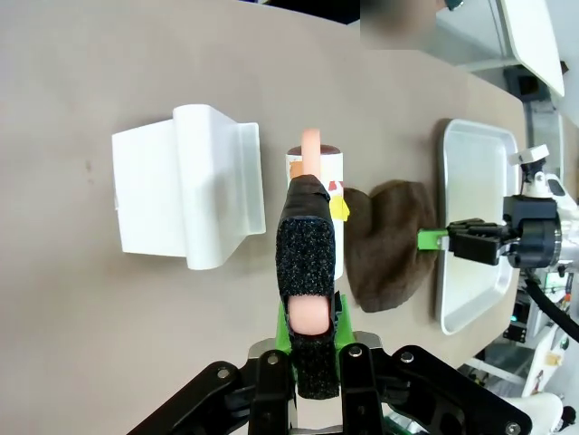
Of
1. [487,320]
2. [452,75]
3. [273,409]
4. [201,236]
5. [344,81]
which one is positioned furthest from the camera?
[487,320]

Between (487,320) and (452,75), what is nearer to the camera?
(452,75)

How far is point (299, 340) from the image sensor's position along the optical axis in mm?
114

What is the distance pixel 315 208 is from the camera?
0.364ft

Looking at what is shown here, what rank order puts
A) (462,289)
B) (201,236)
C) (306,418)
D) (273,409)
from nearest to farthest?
(273,409)
(201,236)
(306,418)
(462,289)

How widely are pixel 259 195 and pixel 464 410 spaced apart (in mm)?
271

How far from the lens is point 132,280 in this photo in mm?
273

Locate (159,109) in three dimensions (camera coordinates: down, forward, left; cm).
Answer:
(-11.4, 26.4, 12.3)

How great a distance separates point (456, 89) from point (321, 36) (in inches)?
11.89

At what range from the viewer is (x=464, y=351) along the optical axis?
2.107ft

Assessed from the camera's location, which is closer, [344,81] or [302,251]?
[302,251]

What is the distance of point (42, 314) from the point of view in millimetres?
228

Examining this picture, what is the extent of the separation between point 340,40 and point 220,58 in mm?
163

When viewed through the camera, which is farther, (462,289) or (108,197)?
(462,289)

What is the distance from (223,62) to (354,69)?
17.1 centimetres

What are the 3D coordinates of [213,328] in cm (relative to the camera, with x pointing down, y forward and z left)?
(9.7, 32.3, 8.5)

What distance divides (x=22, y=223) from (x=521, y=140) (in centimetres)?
98.8

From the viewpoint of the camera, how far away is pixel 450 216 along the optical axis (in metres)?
0.519

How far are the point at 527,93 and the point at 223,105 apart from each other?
12.919 feet

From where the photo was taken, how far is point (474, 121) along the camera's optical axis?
21.22 inches

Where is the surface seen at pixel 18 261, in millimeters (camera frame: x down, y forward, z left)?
(23, 212, 243)

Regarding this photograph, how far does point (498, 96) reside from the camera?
0.596 meters

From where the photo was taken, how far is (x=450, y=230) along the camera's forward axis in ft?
1.161
